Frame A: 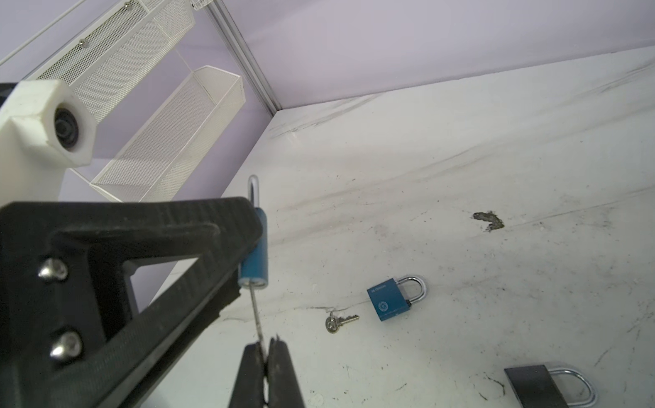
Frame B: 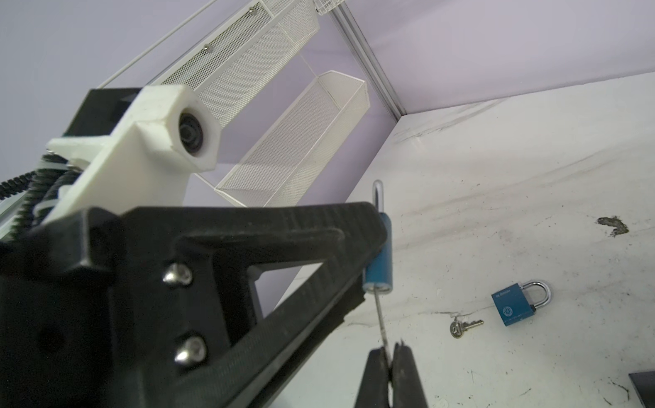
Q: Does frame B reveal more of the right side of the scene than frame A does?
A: no
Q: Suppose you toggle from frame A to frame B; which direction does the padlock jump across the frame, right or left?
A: right
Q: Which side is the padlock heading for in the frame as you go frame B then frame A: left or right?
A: left
